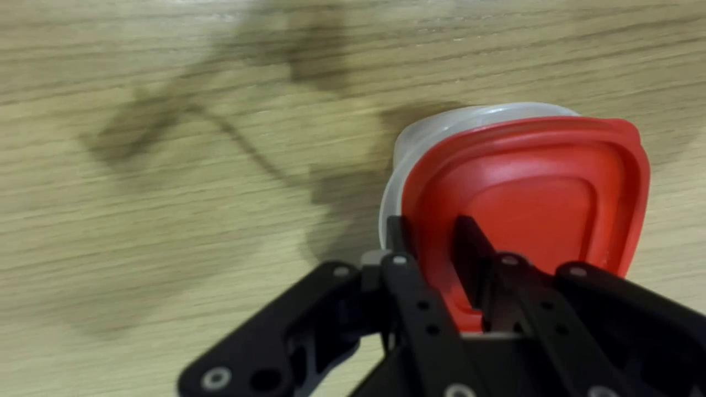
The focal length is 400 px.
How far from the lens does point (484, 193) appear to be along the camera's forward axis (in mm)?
165

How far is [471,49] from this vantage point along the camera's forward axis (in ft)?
0.759

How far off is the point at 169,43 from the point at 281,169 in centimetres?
9.0

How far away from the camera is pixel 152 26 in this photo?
20.2 centimetres

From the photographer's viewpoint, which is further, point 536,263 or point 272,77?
point 272,77

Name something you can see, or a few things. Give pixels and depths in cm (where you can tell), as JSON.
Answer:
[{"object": "red lid", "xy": [529, 204], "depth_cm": 17.4}, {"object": "clear bowl", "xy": [411, 138]}]

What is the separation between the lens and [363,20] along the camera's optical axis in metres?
0.215

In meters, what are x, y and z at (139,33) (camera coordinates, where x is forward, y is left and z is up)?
(0.203, 0.109, 0.084)

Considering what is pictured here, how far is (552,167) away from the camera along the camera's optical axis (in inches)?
6.39

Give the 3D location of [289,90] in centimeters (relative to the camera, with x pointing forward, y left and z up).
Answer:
(22.9, 3.8, 6.2)

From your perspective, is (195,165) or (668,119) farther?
(668,119)

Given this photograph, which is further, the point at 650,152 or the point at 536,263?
the point at 650,152

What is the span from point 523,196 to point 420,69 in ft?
0.335

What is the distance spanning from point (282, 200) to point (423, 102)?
109 mm

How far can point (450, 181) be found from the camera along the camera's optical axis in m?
0.160

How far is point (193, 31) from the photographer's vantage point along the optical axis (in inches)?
8.11

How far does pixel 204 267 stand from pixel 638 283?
37.0cm

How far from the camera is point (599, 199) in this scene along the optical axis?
17.6cm
